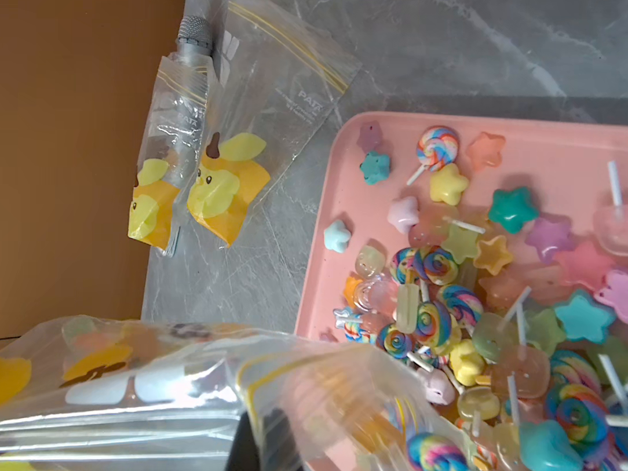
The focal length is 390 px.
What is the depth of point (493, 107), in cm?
23.3
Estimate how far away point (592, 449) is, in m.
0.15
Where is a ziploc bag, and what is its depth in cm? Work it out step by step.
Position in the image: (287, 71)
Edges: (188, 208), (301, 20)
Apparent size = √((301 - 188)² + (208 - 20)²) = 219 px
Real size ≈ 19.4 cm
Distance from the camera = focal length × real size / apparent size = 390 × 19.4 / 219 = 34.5 cm
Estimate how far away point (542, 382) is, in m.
0.18
